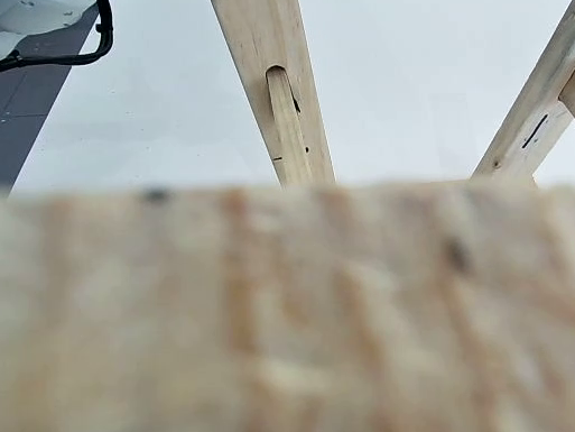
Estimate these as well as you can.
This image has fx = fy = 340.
From this vantage point, how far off is pixel (29, 287)? Use a full sentence. In camera coordinates, pixel (29, 287) has a depth of 0.065 meters.
How much distance separates the camera from pixel (376, 294)? Use a full sentence. The camera is separated from pixel (376, 294) by 0.062 meters.
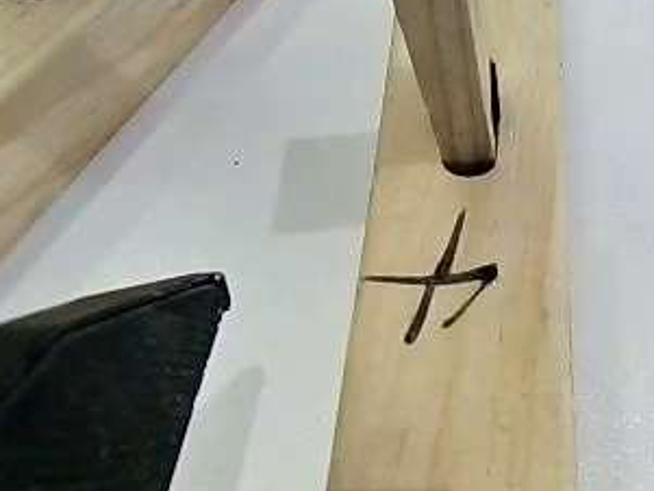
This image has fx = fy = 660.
From this vantage point, how far off is pixel (489, 235)? Use a full sentence. In camera coordinates, pixel (489, 235) has a depth of 0.109 meters.
How much distance separates the camera from pixel (103, 55)? Use a full sentence. The camera is separated from pixel (103, 55) by 0.183 meters.
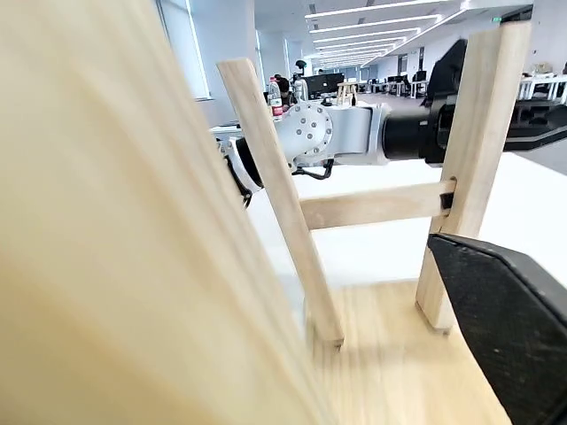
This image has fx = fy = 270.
From this vantage point, how far off is pixel (306, 231)? Use a full sentence. In camera coordinates, pixel (306, 231) has a depth of 0.216 meters.
How much distance separates the camera from pixel (58, 142)? Use a full sentence. The camera is separated from pixel (58, 142) by 0.035 meters.
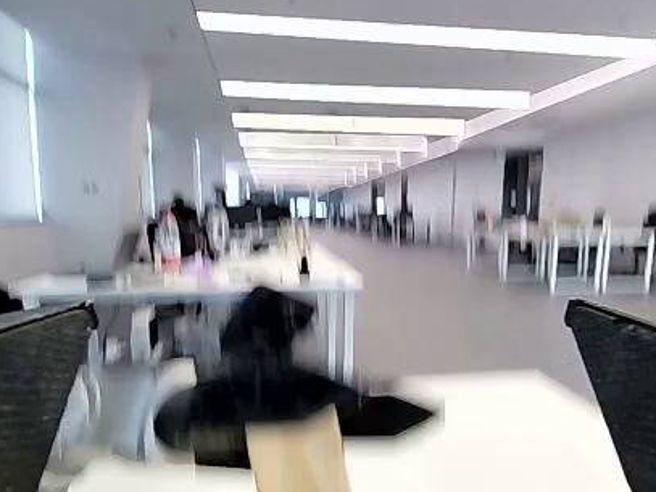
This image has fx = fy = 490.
From this vantage point, how far off is pixel (595, 326)? Use a full sentence. In camera coordinates, pixel (595, 326) has a depth of 0.088 meters.
How much distance separates the camera from pixel (232, 429)? Use a full sentence. The camera is separated from pixel (232, 429) by 0.226 meters.
